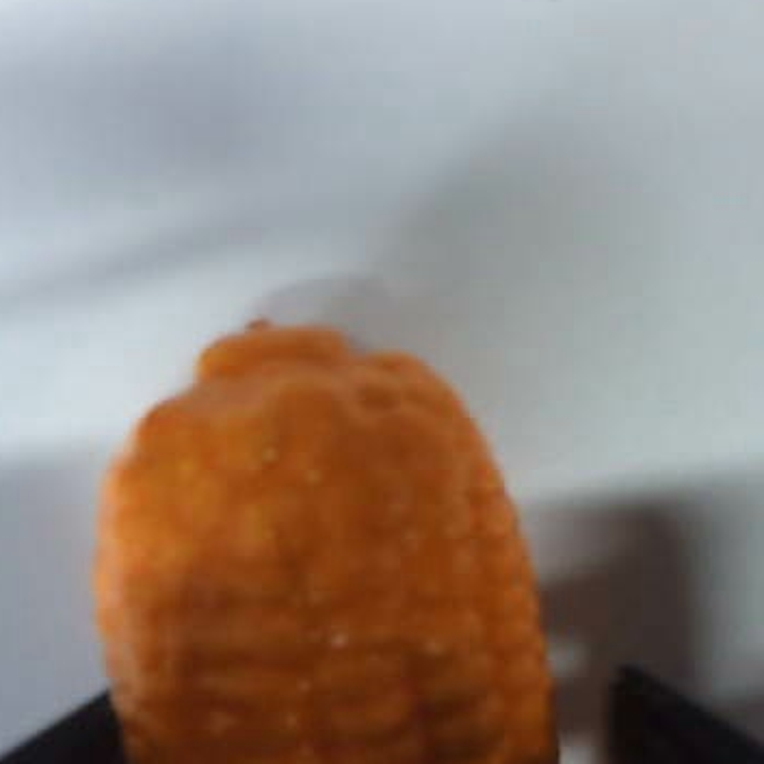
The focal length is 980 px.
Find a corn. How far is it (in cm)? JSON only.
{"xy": [325, 678], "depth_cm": 9.7}
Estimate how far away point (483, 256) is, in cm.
14.8
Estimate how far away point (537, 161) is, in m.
0.147
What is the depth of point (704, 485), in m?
0.149
